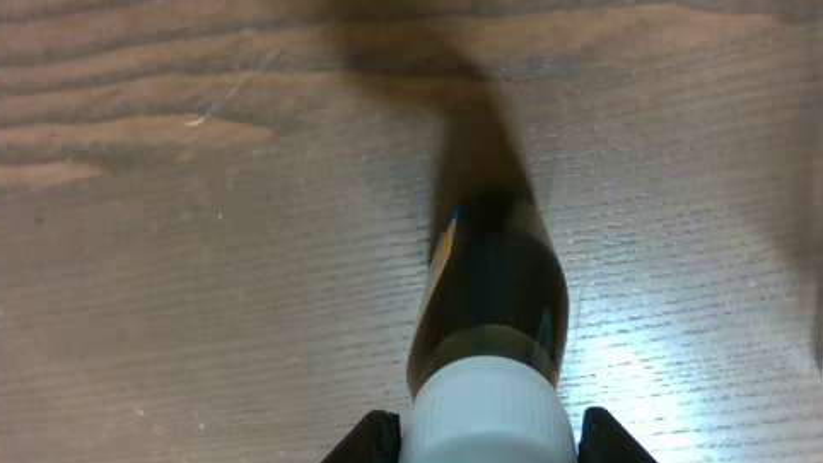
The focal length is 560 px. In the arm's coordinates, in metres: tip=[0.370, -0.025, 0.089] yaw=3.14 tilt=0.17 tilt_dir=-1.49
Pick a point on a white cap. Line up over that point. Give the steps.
White cap: at (489, 453)
Going straight down, the gripper lands at: (470, 437)
Error right in the picture ≈ 0.003 m
Error up in the picture ≈ 0.009 m, after correcting for the viewing angle (in raw pixels, the point is below the landing spot)
Picture right, in the arm's axes = (cos(yaw), sin(yaw)) = (cos(3.14), sin(3.14)) = (-1.000, 0.002)
Picture up, in the arm's axes = (-sin(yaw), cos(yaw)) = (-0.002, -1.000)
Move = error right × picture right + error up × picture up = 0.003 × (-1.000, 0.002) + 0.009 × (-0.002, -1.000) = (-0.003, -0.009) m
New position = tip + move = (0.370, -0.025) + (-0.003, -0.009) = (0.367, -0.034) m
Distance to move = √((-0.003)² + (-0.009)²) = 0.009 m
Lined up before moving (within 0.02 m)? 0.009 < 0.02, so yes
